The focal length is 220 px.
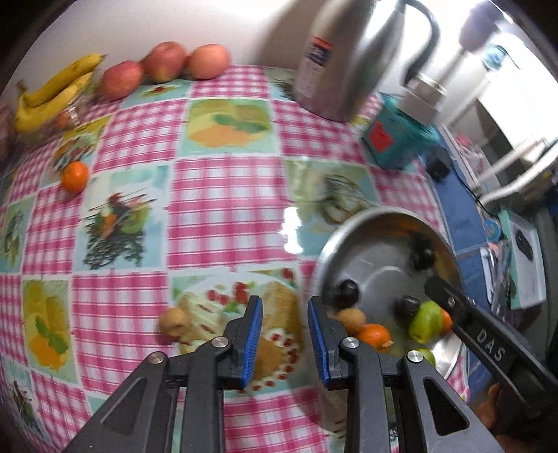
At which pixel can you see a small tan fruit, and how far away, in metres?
(176, 322), 0.142 metres

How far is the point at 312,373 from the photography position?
17.3 centimetres

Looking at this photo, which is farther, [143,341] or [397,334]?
[397,334]

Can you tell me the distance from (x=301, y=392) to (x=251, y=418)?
0.05m

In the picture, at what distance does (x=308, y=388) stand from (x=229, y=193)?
0.20m

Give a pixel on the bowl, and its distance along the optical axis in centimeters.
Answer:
(366, 244), 22.0 centimeters

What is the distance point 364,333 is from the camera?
0.564ft

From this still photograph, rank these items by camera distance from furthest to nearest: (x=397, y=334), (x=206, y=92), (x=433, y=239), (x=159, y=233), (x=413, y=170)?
(x=413, y=170)
(x=206, y=92)
(x=433, y=239)
(x=397, y=334)
(x=159, y=233)

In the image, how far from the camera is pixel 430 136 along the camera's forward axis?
203 millimetres

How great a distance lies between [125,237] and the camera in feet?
0.56

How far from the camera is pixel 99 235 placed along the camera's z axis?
162 mm

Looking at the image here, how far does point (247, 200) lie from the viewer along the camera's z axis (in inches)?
8.23

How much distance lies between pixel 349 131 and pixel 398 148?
0.285 feet

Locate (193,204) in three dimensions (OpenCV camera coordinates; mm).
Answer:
(-88, -40, 195)

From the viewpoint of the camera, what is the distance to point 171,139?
8.26 inches

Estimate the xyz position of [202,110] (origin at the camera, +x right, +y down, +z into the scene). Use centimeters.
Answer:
(-10.8, -18.3, 23.3)

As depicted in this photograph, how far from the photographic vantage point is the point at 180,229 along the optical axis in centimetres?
18.5

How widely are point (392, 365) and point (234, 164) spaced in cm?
22.4

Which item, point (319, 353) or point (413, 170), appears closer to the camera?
point (319, 353)
